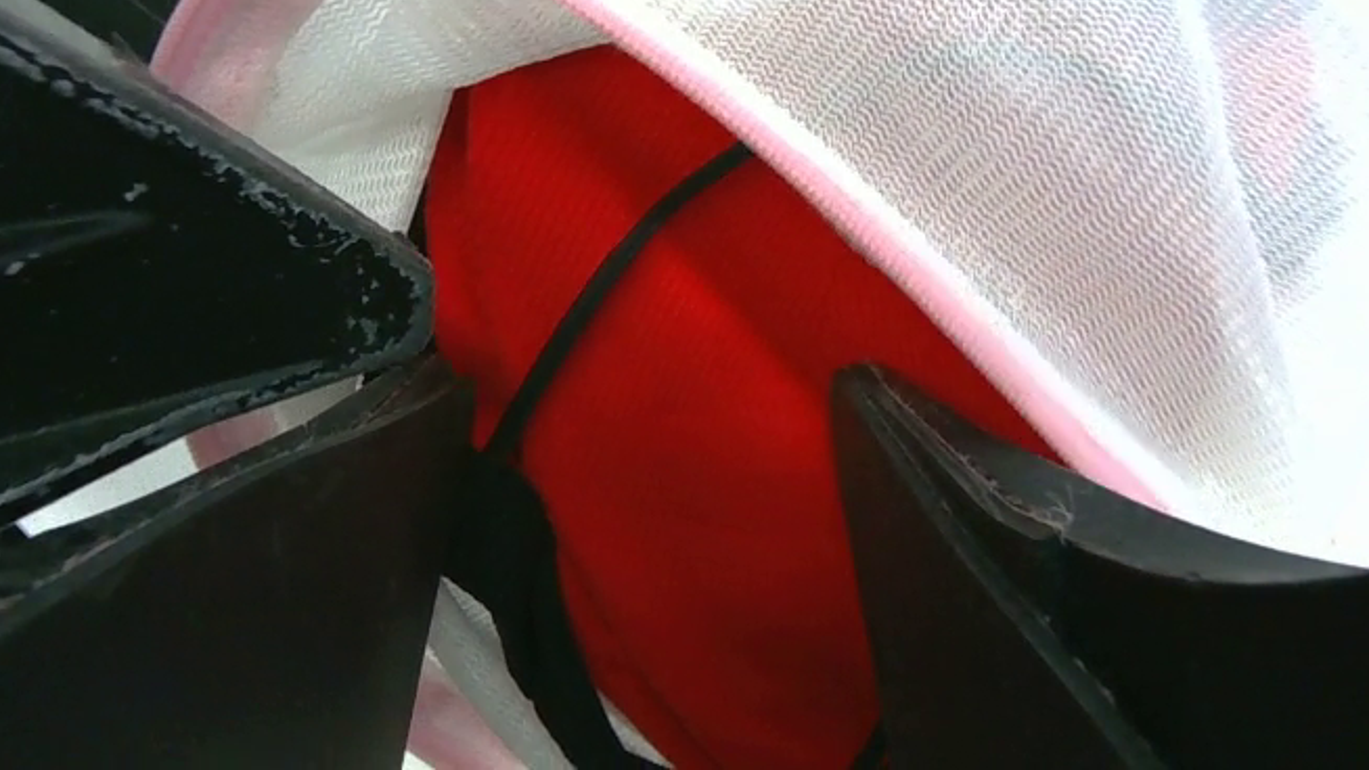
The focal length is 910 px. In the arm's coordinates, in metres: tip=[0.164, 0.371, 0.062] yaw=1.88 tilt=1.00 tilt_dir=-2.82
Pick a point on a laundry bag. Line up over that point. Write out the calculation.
Laundry bag: at (1012, 130)
Going straight down, the gripper lands at: (644, 377)
Gap right in the image ≈ 0.053 m
Gap up in the image ≈ 0.034 m
Image right, in the arm's axes = (cos(yaw), sin(yaw)) = (cos(1.88), sin(1.88)) = (-0.304, 0.953)
Image up, in the arm's axes = (-sin(yaw), cos(yaw)) = (-0.953, -0.304)
Move = gap right × image right + gap up × image up = 0.053 × (-0.304, 0.953) + 0.034 × (-0.953, -0.304) = (-0.049, 0.040) m
New position = tip + move = (0.164, 0.371) + (-0.049, 0.040) = (0.115, 0.411) m
Distance to move = √((-0.049)² + 0.040²) = 0.063 m
Lined up already (within 0.02 m)? 0.063 ≥ 0.02, so no
